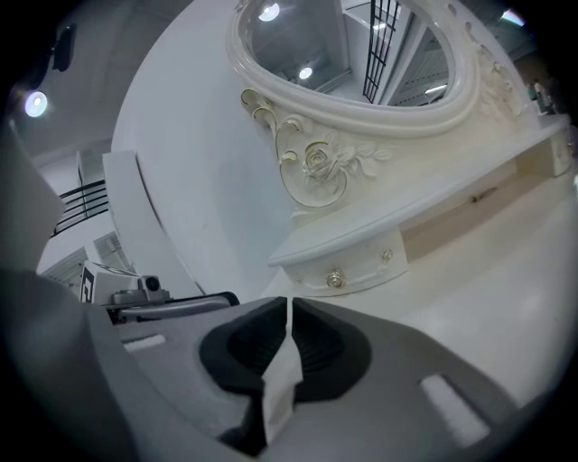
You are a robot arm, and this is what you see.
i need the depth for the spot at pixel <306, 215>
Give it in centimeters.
27.8 centimeters
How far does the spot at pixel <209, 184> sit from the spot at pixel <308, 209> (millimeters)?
352 millimeters
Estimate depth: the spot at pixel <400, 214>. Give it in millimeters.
107 millimeters
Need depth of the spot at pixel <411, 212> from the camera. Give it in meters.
0.102 meters
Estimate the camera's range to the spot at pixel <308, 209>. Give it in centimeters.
27.0 centimeters
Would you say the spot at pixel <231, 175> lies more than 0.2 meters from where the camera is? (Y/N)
Y
